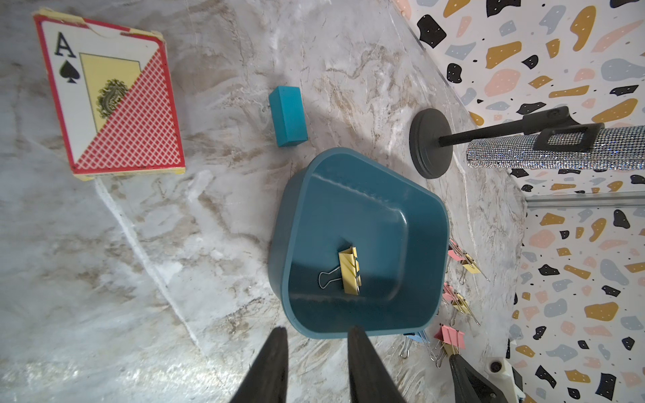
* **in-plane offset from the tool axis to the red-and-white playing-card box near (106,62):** left 14.3 cm, then up 10.2 cm
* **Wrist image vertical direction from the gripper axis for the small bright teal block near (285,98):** up
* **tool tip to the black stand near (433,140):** 38.0 cm
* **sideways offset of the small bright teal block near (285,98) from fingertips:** left 3.2 cm
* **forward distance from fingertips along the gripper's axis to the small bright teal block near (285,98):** 18.1 cm
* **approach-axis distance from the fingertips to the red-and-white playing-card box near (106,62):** 11.6 cm
